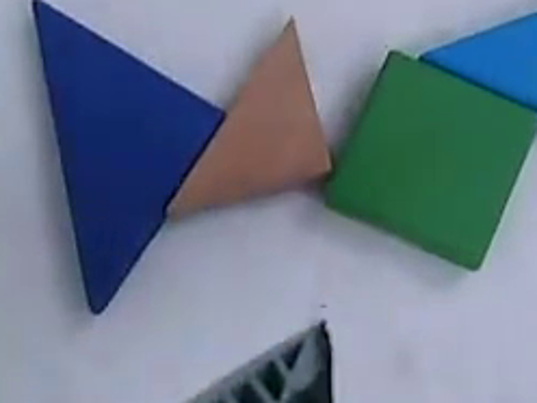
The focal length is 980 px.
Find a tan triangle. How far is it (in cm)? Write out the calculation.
Position in the image: (269, 148)
Endpoints: (228, 117), (324, 175)
Size in pixels = sqrt((324 - 228)^2 + (175 - 117)^2) = 112 px
Physical size ≈ 2.3 cm
Distance from the camera = focal length * physical size / size in pixels = 980 * 2.3 / 112 = 20.1 cm
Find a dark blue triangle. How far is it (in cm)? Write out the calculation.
Position in the image: (135, 131)
Endpoints: (62, 157), (215, 129)
Size in pixels = sqrt((215 - 62)^2 + (157 - 129)^2) = 156 px
Physical size ≈ 3.1 cm
Distance from the camera = focal length * physical size / size in pixels = 980 * 3.1 / 156 = 19.5 cm
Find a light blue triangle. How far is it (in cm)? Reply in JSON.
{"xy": [533, 57], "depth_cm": 20.5}
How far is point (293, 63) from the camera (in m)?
0.205
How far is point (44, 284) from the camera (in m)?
0.199
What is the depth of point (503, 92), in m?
0.203
